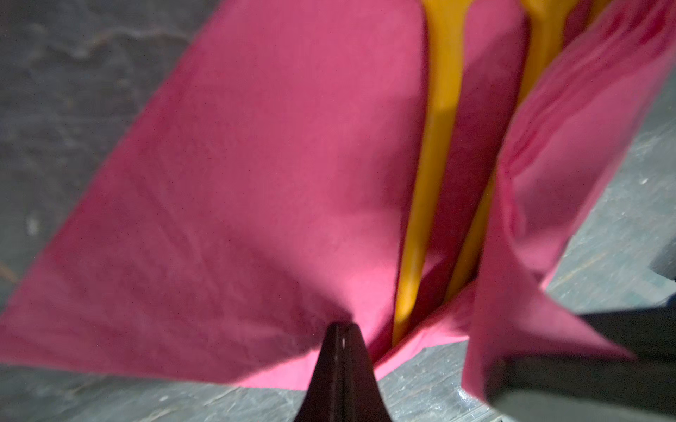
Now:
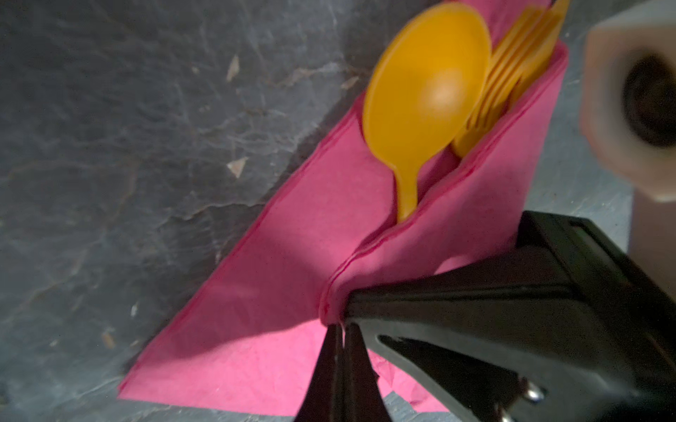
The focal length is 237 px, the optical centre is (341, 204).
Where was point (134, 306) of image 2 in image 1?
[31, 218]
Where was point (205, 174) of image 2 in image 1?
out of view
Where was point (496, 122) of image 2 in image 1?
moved
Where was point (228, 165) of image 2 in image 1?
out of view
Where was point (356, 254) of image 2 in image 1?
moved
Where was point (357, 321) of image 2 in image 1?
moved
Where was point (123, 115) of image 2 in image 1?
out of view
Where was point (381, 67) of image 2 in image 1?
out of view
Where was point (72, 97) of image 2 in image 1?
out of view
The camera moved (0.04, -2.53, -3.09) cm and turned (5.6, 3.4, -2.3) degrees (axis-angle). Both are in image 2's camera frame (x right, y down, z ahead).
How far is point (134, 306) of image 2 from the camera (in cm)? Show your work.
Match in image 1: (31, 218)
Lens distortion: small
Without the rotation = (31, 218) rotated by (-5.6, -3.4, 2.3) degrees = (-14, 230)
Disparity in x = -14 - 134 = -148 px
Pixels from centre = -14 - 341 = -355 px
Depth = (focal length * move right - pixels from centre * move ahead) / disparity = (237 * 0.04 - (-355) * (-3.09)) / (-148) = (9.48 - 1096.95) / (-148) = -1087.47 / (-148) = 7.3 cm
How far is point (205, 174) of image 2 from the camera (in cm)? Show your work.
Match in image 1: out of view, so can't triangulate
Depth ~ 6.8 cm
